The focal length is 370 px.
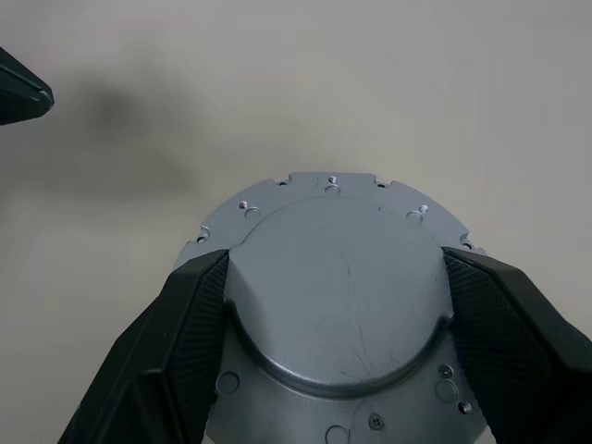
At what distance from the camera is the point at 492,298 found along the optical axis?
0.235ft

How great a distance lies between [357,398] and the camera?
76 mm

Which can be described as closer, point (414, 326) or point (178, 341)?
point (178, 341)

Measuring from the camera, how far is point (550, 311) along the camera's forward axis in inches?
2.53

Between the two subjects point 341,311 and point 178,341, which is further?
point 341,311

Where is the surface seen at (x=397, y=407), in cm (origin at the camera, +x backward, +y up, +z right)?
(-7.6, -3.9, 2.1)

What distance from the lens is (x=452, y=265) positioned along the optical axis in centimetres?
8.9

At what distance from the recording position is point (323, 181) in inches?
4.46

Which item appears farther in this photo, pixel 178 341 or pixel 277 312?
pixel 277 312

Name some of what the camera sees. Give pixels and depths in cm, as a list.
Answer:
- lid (339, 295): 8.8 cm

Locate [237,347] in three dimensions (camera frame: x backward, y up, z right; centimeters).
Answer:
(-8.4, -2.9, -1.4)

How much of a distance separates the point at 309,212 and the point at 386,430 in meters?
0.056

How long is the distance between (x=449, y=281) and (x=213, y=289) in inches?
2.26

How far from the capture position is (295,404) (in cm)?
7.6

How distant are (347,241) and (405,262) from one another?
0.016 metres

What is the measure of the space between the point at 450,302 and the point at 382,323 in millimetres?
18

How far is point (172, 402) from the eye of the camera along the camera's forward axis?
0.058 meters

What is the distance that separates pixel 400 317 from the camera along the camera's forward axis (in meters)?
0.085
